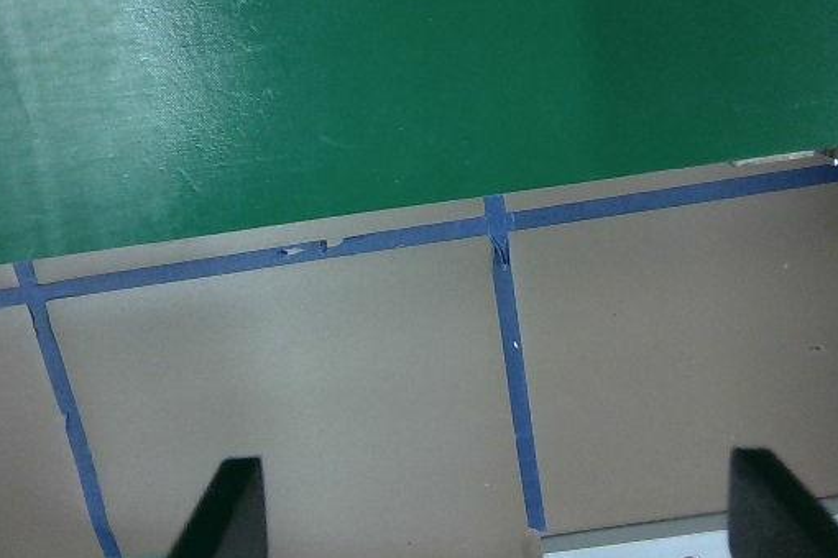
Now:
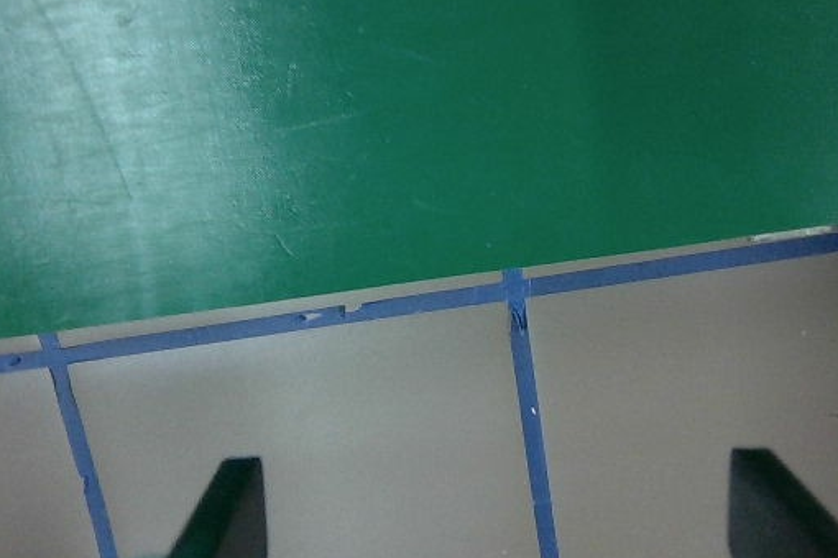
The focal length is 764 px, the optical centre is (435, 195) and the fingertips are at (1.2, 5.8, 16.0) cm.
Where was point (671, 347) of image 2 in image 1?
[653, 280]
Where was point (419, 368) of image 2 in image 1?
[402, 303]
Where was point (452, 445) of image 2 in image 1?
[435, 379]
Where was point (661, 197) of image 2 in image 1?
[644, 120]
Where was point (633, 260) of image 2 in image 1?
[617, 192]
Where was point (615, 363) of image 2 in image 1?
[597, 297]
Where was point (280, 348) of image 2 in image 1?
[261, 284]
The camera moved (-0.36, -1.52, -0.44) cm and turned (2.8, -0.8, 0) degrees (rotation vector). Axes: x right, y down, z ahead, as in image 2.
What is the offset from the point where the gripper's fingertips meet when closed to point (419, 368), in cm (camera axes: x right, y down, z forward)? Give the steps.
In image 1: (402, 303)
Lens distortion: small
With the camera's turn undone = (402, 303) rotated by (-2.8, 0.8, 0) degrees = (412, 341)
Shift in y = 341 − 368 = -27 px
Pixels from centre = 341 − 195 = 146 px
Depth = (focal length × move down − pixels from centre × move ahead) ÷ shift = (764 × (-1.52) − 146 × (-0.44)) ÷ (-27) = (-1161.28 − (-64.24)) ÷ (-27) = -1097.04 ÷ (-27) = 40.6 cm
Right of the camera = (x − centre x) × depth ÷ focal length = (419 − 435) × 40.6 ÷ 764 = -0.9 cm
Down from the camera = (y − centre y) × depth ÷ focal length = (368 − 195) × 40.6 ÷ 764 = 9.2 cm
Offset = (right, down, depth) − fingertips = (-0.9, 9.2, 40.6) − (1.2, 5.8, 16.0) = (-2.1, 3.4, 24.6) cm
Between the fingers? no
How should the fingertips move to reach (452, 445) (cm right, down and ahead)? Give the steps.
In image 1: (435, 379)
Lens distortion: small
With the camera's turn undone = (435, 379) rotated by (-2.8, 0.8, 0) degrees = (446, 419)
Shift in y = 419 − 445 = -26 px
Pixels from centre = 419 − 195 = 224 px
Depth = (focal length × move down − pixels from centre × move ahead) ÷ shift = (764 × (-1.52) − 224 × (-0.44)) ÷ (-26) = (-1161.28 − (-98.56)) ÷ (-26) = -1062.72 ÷ (-26) = 40.9 cm
Right of the camera = (x − centre x) × depth ÷ focal length = (452 − 435) × 40.9 ÷ 764 = 0.9 cm
Down from the camera = (y − centre y) × depth ÷ focal length = (445 − 195) × 40.9 ÷ 764 = 13.4 cm
Offset = (right, down, depth) − fingertips = (0.9, 13.4, 40.9) − (1.2, 5.8, 16.0) = (-0.3, 7.6, 24.9) cm
Between the fingers? no
